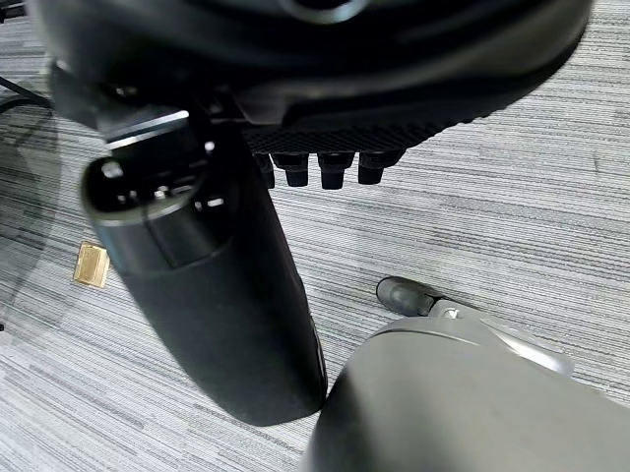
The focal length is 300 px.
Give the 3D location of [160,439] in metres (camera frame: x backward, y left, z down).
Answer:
(-0.704, 0.363, 0.460)

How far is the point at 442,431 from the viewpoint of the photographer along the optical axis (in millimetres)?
86

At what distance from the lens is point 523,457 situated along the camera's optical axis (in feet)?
0.216

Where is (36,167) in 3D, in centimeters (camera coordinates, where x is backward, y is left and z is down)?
(-95.7, 89.8, -25.2)

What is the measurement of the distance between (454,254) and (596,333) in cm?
25.9

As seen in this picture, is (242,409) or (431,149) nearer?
(242,409)

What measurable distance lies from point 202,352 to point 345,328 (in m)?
0.573

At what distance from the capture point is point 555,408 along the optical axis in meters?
0.072

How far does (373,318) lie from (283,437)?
1.047ft

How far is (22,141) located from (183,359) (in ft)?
4.557

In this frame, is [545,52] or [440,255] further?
[440,255]

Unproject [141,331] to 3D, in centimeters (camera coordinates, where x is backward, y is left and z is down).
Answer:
(-75.7, 44.0, 22.1)

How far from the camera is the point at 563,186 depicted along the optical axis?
1.758ft

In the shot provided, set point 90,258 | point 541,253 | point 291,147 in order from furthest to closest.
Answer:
point 90,258, point 541,253, point 291,147

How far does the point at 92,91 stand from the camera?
5.0cm

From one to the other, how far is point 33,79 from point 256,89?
1484 millimetres

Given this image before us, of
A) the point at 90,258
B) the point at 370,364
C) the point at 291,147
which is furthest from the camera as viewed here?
the point at 90,258

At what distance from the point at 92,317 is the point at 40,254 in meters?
0.297

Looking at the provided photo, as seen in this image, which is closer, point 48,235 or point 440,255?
point 440,255

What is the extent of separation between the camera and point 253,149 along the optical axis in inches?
3.01

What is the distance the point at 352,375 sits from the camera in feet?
0.352

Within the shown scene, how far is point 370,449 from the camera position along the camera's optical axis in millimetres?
82

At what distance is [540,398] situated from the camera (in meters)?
0.075
